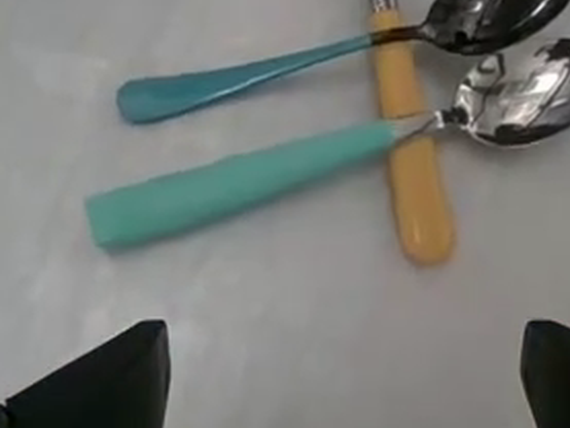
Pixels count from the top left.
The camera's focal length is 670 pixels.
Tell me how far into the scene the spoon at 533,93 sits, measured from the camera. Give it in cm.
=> Approximately 24.3 cm
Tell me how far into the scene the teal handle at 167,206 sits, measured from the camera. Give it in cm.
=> Approximately 23.6 cm
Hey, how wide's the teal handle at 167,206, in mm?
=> Approximately 18 mm
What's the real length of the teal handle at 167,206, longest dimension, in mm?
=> Approximately 114 mm
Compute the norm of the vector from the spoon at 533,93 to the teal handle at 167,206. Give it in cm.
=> Approximately 13.9 cm
